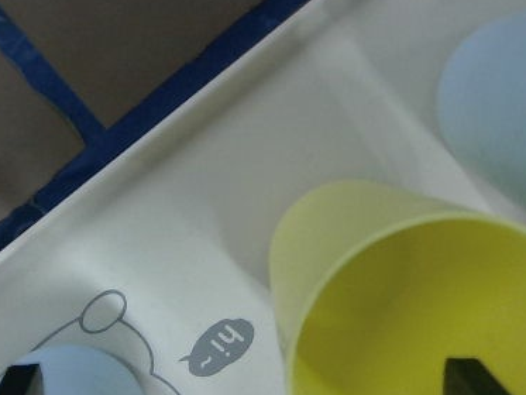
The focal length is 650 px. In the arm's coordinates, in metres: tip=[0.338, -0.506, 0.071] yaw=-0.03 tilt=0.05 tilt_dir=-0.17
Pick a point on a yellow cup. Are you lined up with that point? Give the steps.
Yellow cup: at (392, 280)
Where the gripper would land: (214, 278)
Offset right in the image ≈ 0.061 m
Offset up in the image ≈ 0.001 m
Image right, in the arm's axes = (cos(yaw), sin(yaw)) = (cos(-0.03), sin(-0.03)) = (1.000, -0.030)
Image up, in the arm's axes = (-sin(yaw), cos(yaw)) = (0.030, 1.000)
Move = offset right × image right + offset up × image up = 0.061 × (1.000, -0.030) + 0.001 × (0.030, 1.000) = (0.061, -0.001) m
New position = tip + move = (0.338, -0.506) + (0.061, -0.001) = (0.399, -0.507) m
Length of the move = √(0.061² + (-0.001)²) = 0.061 m
Lined up (within 0.02 m)? 0.061 ≥ 0.02, so no
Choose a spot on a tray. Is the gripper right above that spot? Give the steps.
Tray: at (145, 268)
Where the gripper would land: (214, 278)
Offset right in the image ≈ -0.024 m
Offset up in the image ≈ 0.004 m
Image right, in the arm's axes = (cos(yaw), sin(yaw)) = (cos(-0.03), sin(-0.03)) = (1.000, -0.030)
Image up, in the arm's axes = (-sin(yaw), cos(yaw)) = (0.030, 1.000)
Move = offset right × image right + offset up × image up = -0.024 × (1.000, -0.030) + 0.004 × (0.030, 1.000) = (-0.024, 0.005) m
New position = tip + move = (0.338, -0.506) + (-0.024, 0.005) = (0.314, -0.501) m
Length of the move = √((-0.024)² + 0.005²) = 0.025 m
Lined up (within 0.02 m)? 0.025 ≥ 0.02, so no
